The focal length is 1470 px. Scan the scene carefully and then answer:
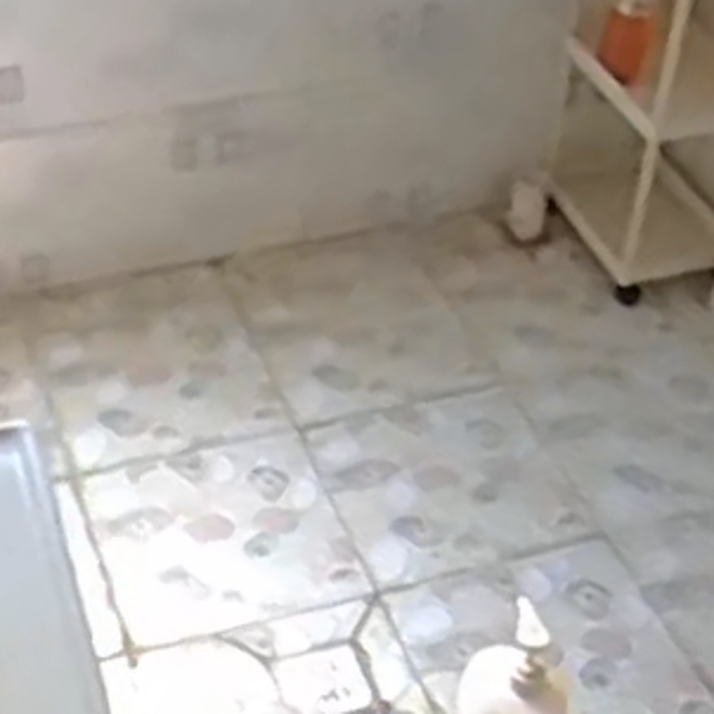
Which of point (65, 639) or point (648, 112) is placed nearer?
point (65, 639)

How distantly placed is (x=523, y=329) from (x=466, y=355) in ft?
0.301

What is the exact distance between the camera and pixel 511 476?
183.4cm

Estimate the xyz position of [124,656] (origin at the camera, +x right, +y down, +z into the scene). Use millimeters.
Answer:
(-259, 333, 1611)

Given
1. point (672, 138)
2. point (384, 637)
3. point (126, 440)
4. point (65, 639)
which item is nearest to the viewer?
point (65, 639)

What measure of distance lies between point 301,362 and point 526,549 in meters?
0.431

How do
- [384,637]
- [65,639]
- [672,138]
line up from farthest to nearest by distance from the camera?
[672,138] > [384,637] > [65,639]

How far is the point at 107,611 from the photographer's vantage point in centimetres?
165.8

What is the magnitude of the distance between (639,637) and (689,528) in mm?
212

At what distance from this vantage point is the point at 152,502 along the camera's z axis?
1793mm

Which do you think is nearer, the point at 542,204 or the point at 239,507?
the point at 239,507

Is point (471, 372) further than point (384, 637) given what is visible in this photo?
Yes

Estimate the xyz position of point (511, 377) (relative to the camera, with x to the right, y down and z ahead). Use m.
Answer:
(0.207, 0.028, 1.990)

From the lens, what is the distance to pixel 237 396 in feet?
6.404

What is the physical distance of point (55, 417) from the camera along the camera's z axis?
73.12 inches

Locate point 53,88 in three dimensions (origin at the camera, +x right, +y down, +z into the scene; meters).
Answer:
(-0.387, -0.341, 1.875)

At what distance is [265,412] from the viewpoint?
1.937m

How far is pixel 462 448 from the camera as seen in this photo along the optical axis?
6.125ft

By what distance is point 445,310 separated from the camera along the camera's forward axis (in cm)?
202.4

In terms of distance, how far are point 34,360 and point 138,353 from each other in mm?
145

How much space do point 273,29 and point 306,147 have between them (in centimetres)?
19.9

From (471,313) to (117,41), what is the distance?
0.594 meters

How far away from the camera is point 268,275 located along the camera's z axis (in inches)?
82.32
